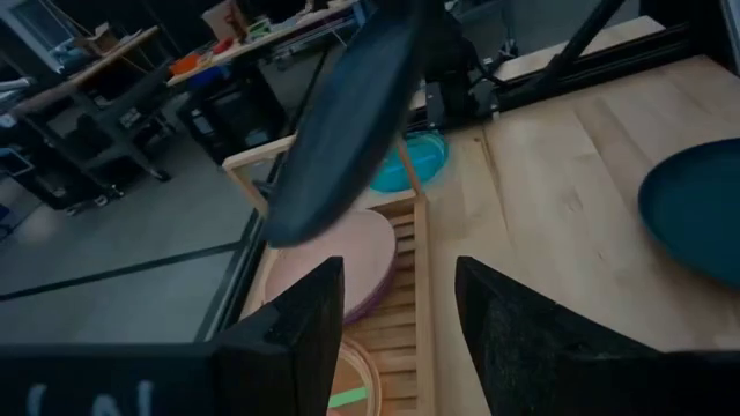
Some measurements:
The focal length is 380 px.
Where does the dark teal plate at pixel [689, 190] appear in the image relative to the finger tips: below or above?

Above.

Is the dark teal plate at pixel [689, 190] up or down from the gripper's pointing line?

Down.

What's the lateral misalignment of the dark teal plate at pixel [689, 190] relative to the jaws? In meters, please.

0.33 m right.

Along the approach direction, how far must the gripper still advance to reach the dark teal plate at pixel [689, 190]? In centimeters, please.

Approximately 29 cm.

